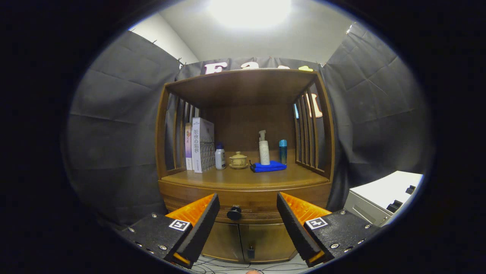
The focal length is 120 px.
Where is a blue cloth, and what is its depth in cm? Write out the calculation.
Location: (268, 166)
Edges: (250, 168), (285, 164)
Size in the image = √((285 - 250)² + (168 - 164)²) = 35 px
Actual size ≈ 14.2 cm
Depth = focal length × actual size / size in the image = 120 × 14.2 / 35 = 48.7 cm
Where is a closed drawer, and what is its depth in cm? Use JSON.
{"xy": [262, 205], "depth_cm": 28.6}
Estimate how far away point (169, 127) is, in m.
0.982
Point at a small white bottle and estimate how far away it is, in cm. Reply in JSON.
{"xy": [220, 156], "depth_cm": 52.2}
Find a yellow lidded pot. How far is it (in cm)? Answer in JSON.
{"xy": [238, 160], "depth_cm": 52.8}
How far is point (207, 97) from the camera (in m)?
0.516
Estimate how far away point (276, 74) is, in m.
0.340
